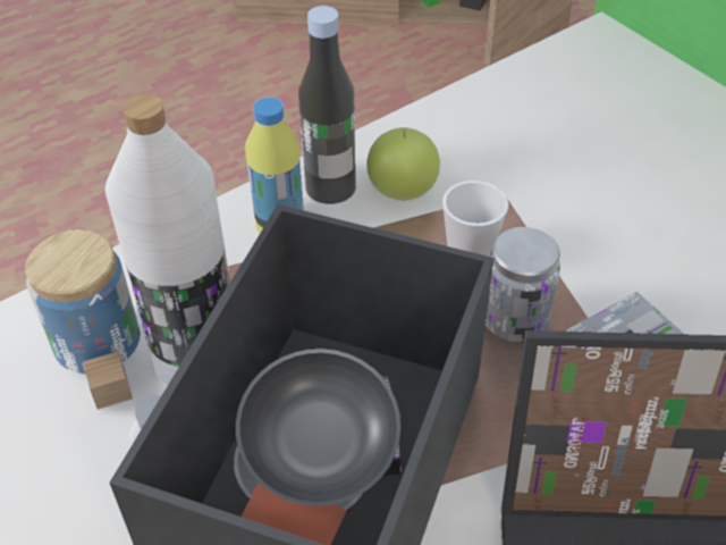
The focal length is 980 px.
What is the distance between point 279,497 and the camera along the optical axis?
0.736m

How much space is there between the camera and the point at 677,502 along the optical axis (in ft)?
2.693

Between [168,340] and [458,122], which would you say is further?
[458,122]

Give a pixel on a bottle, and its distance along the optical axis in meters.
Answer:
(167,232), 0.785 meters

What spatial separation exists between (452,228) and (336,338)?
0.166 metres

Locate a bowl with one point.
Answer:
(318, 427)

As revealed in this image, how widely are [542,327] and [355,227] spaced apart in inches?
9.40

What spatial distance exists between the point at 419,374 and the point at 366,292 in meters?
0.105

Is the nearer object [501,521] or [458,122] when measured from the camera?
[501,521]

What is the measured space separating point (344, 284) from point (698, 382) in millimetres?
333

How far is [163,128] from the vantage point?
755 millimetres

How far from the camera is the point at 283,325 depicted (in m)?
0.958

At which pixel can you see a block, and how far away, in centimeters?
[107,380], 91.3 centimeters

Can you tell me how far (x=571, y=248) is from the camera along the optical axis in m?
1.071

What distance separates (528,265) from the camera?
91.3 cm

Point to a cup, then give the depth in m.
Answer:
(474, 210), 1.055 m

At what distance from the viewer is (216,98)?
2360mm

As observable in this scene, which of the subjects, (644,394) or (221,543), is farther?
(644,394)

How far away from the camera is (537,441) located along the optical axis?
77.8 cm

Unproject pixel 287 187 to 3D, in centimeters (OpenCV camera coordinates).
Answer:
(-7.9, -8.9, 103.0)

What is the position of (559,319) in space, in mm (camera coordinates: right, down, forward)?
(202, 48, 1002)
